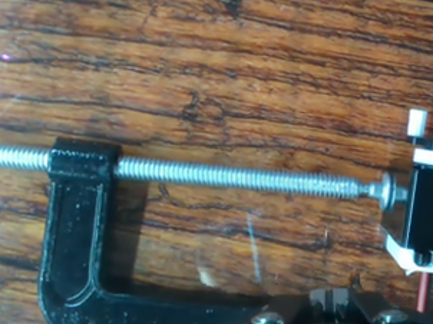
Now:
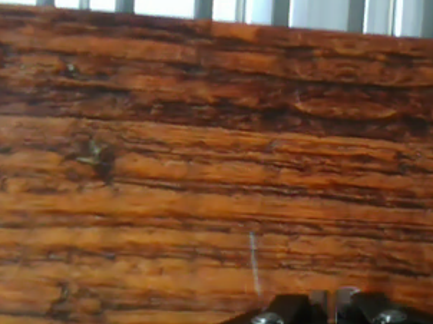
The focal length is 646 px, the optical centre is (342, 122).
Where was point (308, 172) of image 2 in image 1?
[390, 25]
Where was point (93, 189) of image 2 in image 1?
[223, 22]
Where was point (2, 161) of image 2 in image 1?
out of view
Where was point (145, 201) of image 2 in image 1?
[262, 35]
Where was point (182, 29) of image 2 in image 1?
out of view
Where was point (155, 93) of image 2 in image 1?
out of view
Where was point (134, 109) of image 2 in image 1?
out of view
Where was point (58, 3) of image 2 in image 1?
out of view
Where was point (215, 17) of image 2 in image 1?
out of view
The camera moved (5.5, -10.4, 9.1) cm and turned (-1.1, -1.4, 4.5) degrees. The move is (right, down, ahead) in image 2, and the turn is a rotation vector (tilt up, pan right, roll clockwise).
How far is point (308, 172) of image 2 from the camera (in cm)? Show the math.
Same point in image 1: (390, 25)
Lens distortion: small
Without the rotation = (390, 25) rotated by (1.1, 1.4, -4.5) degrees = (398, 8)
Shift in y = 8 − 172 = -164 px
Pixels from centre = 8 − 122 = -114 px
Depth = (focal length × move down − pixels from centre × move ahead) ÷ shift = (646 × (-10.4) − (-114) × 9.1) ÷ (-164) = (-6718.4 − (-1037.4)) ÷ (-164) = -5681 ÷ (-164) = 34.6 cm
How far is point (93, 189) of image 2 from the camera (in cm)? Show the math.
Same point in image 1: (223, 22)
Lens distortion: small
Without the rotation = (223, 22) rotated by (1.1, 1.4, -4.5) degrees = (231, 19)
Shift in y = 19 − 189 = -170 px
Pixels from centre = 19 − 122 = -103 px
Depth = (focal length × move down − pixels from centre × move ahead) ÷ shift = (646 × (-10.4) − (-103) × 9.1) ÷ (-170) = (-6718.4 − (-937.3)) ÷ (-170) = -5781.1 ÷ (-170) = 34.0 cm
